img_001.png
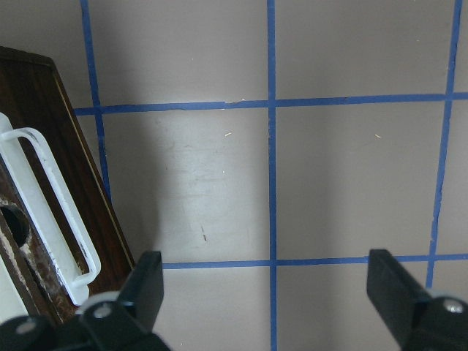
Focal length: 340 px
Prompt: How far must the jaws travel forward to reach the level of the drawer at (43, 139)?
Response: ~16.4cm

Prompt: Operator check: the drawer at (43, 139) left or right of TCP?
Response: left

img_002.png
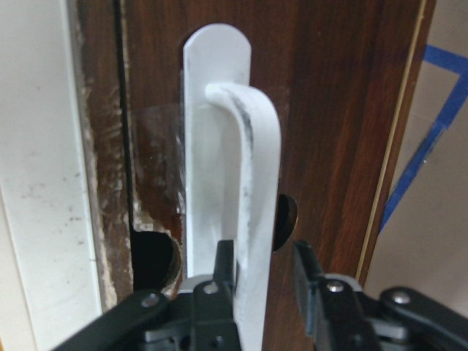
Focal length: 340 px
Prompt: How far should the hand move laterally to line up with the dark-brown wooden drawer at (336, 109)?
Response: right 4.1cm

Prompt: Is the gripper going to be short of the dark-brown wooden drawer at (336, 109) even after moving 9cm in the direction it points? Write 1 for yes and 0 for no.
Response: 0

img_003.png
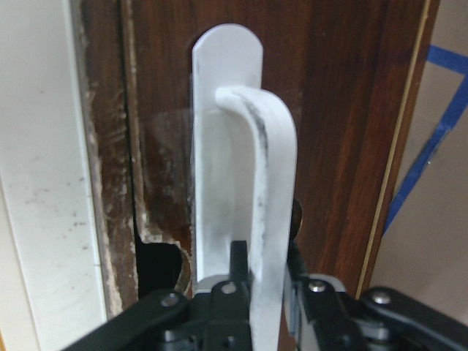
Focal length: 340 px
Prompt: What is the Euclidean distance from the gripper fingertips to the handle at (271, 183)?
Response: ~5.3cm

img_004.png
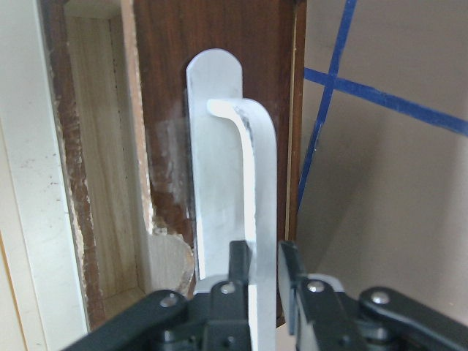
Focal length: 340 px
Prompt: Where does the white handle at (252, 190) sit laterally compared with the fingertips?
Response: left 0.6cm

